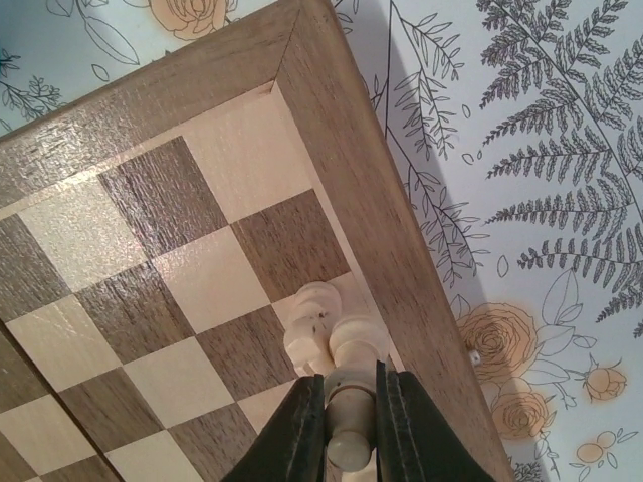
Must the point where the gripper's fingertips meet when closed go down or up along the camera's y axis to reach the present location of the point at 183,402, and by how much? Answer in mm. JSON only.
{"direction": "down", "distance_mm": 25}

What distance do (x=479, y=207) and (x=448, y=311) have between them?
1.68 inches

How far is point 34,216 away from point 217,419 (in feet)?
0.309

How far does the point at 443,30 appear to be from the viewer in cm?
14.3

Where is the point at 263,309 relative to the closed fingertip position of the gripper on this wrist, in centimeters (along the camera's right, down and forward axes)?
(-2.8, -1.1, 5.5)

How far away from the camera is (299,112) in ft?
0.425

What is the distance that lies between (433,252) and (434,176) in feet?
0.098

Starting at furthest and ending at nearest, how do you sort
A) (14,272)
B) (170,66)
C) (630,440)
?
(630,440) > (14,272) > (170,66)

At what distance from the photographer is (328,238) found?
0.463ft

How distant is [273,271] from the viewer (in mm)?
145

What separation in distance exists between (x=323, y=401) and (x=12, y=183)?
0.121 metres

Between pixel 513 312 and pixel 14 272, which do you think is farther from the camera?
pixel 513 312

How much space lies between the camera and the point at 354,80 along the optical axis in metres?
0.126

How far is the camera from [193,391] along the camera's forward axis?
6.33 inches

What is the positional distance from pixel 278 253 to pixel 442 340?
0.066 meters

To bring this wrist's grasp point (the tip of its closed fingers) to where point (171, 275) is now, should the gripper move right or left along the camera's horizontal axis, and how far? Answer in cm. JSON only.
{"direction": "left", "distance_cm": 5.8}

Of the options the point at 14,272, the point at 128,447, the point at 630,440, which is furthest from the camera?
the point at 630,440

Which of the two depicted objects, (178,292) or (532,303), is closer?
(178,292)

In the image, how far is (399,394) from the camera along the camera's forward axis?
7.8 centimetres

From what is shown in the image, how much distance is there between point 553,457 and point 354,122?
7.21 inches

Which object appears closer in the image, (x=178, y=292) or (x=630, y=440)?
(x=178, y=292)

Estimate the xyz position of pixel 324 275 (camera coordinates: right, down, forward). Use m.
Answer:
(0.001, 0.012, 0.145)

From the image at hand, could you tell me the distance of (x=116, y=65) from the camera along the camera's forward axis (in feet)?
0.497

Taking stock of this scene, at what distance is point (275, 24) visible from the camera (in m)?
0.123

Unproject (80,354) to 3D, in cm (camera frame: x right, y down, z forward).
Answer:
(-8.5, 4.1, 15.8)

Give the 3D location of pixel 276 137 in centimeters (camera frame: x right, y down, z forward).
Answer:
(-1.3, -3.2, 13.2)

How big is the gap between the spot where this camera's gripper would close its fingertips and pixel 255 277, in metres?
0.064
